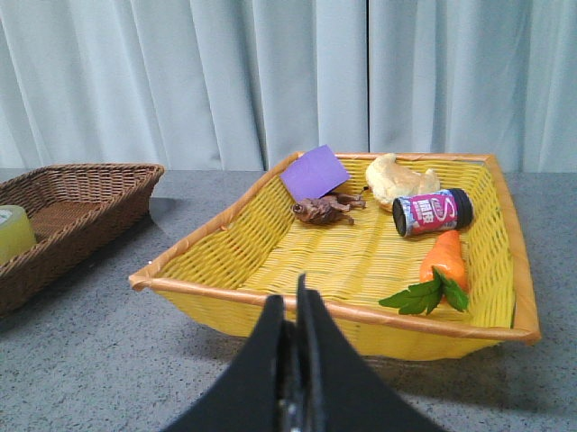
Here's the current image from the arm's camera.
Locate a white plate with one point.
can't see any white plate
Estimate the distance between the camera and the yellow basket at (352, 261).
~490 mm
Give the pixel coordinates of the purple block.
(315, 172)
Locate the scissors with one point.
can't see any scissors
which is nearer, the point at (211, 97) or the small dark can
the small dark can
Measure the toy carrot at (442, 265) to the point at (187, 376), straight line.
~234 mm
